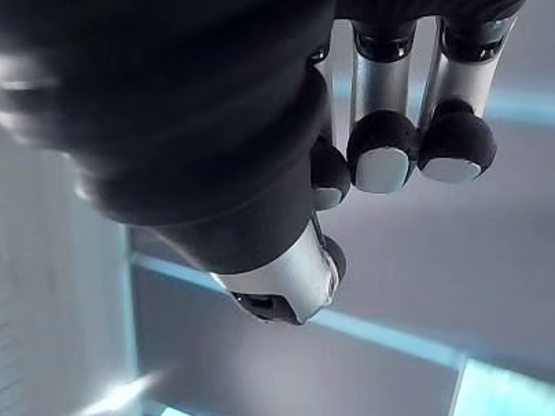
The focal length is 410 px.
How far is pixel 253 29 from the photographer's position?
5.1 cm

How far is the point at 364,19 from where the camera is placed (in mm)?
90

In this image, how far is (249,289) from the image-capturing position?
9.7 centimetres

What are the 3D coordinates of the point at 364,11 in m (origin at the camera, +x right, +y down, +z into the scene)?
(0.018, -0.040, 0.086)

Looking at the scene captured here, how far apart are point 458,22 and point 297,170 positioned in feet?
0.191

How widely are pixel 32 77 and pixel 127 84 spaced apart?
0.013 meters

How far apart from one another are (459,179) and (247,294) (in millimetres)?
75

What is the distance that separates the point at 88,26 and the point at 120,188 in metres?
0.022

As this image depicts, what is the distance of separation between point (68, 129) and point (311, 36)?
1.34 inches

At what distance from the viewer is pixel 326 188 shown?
0.115 metres

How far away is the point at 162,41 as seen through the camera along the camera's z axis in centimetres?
4.8

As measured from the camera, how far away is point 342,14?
8.9cm

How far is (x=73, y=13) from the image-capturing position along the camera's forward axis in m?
0.047

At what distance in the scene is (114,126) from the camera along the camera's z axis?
5.4 centimetres

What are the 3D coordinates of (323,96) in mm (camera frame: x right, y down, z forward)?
(8, -18, 69)

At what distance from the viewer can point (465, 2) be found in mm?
86

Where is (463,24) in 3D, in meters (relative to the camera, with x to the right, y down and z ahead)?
(0.043, -0.043, 0.095)
